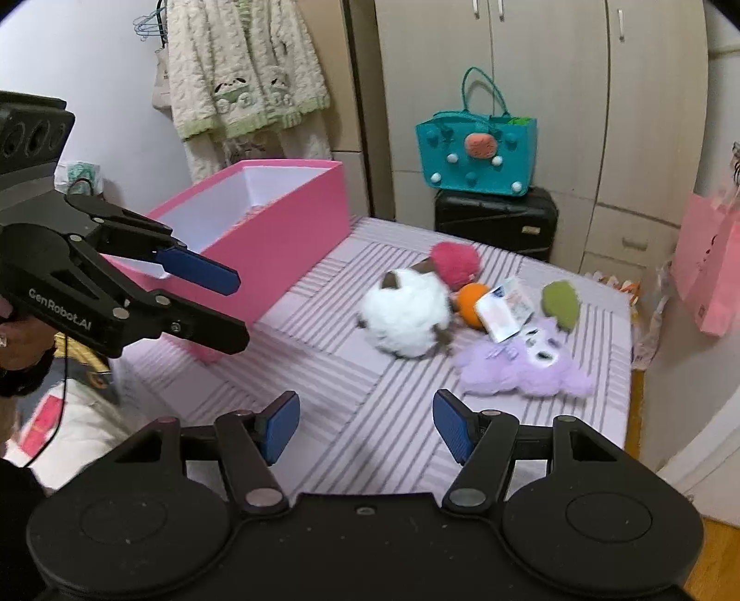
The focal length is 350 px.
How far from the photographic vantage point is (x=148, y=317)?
121 mm

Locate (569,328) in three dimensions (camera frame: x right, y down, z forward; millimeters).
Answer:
(194, 9, 287)

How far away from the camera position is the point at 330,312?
0.36 metres

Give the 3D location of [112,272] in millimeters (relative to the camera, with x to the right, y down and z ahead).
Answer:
(-105, -19, 115)

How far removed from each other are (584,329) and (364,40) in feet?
4.05

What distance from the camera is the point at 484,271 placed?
0.39 m

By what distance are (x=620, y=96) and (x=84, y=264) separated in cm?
112.1

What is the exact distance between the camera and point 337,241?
0.46 metres

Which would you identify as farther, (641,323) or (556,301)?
(641,323)

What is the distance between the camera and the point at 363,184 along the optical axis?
4.280 ft

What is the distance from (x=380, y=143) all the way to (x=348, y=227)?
93.5 cm

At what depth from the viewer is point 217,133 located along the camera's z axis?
2.855ft

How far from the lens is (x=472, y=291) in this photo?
0.30m

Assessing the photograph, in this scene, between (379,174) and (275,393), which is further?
(379,174)

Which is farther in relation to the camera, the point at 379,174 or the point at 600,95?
the point at 379,174

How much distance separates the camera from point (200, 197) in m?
0.45

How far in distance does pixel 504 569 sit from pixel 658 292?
115.9 centimetres

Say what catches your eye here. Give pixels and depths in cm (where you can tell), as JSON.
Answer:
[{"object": "orange ball", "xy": [471, 303]}, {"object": "pink fluffy ball", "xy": [456, 260], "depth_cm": 35.1}, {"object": "pink box", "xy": [278, 241], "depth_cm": 35.5}, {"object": "purple plush", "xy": [523, 365], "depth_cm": 23.6}]
